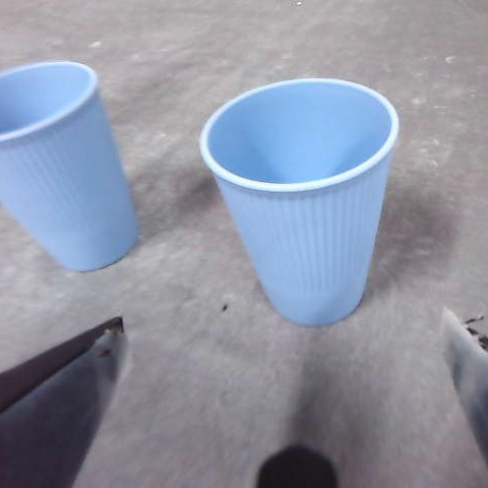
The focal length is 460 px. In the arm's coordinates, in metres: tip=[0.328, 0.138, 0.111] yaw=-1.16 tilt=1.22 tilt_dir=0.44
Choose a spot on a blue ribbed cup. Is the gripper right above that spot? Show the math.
Blue ribbed cup: pixel (296, 151)
Going straight down, the gripper lands at: (304, 469)
Gap right in the image ≈ 0.002 m
Gap up in the image ≈ 0.128 m
Image right, in the arm's axes = (cos(yaw), sin(yaw)) = (cos(-1.16), sin(-1.16)) = (0.399, -0.917)
Image up, in the arm's axes = (-sin(yaw), cos(yaw)) = (0.917, 0.399)
Move = gap right × image right + gap up × image up = 0.002 × (0.399, -0.917) + 0.128 × (0.917, 0.399) = (0.118, 0.049) m
New position = tip + move = (0.328, 0.138) + (0.118, 0.049) = (0.446, 0.187) m
Length of the move = √(0.118² + 0.049²) = 0.128 m
Lined up (within 0.02 m)? 0.128 ≥ 0.02, so no
